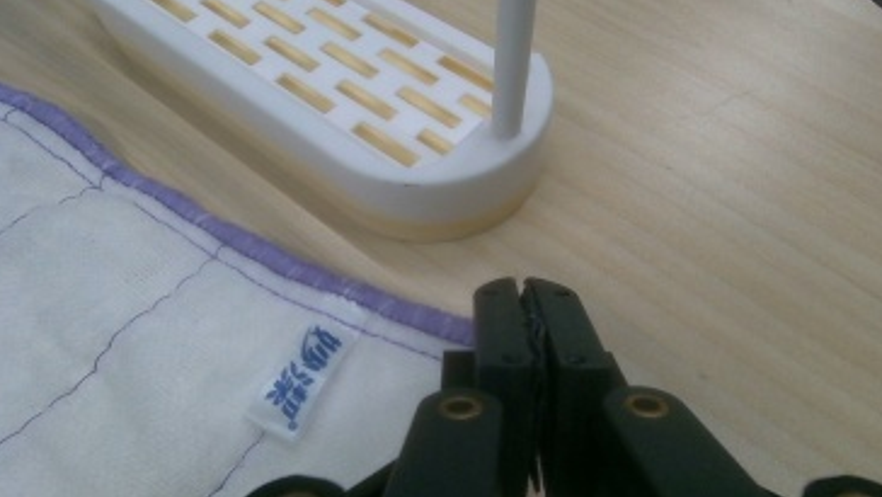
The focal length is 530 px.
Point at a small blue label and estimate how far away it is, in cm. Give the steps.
Location: (296, 381)
Opposite edges: (269, 432), (330, 327)
Apparent size = sqrt((330 - 269)^2 + (432 - 327)^2) = 121 px
True size ≈ 2.8 cm
Distance from the camera = focal length * true size / apparent size = 530 * 2.8 / 121 = 12.3 cm
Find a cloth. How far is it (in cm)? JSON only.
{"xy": [141, 333], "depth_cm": 12.9}
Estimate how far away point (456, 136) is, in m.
0.14
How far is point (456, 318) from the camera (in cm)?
13.3
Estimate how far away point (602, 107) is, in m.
0.17
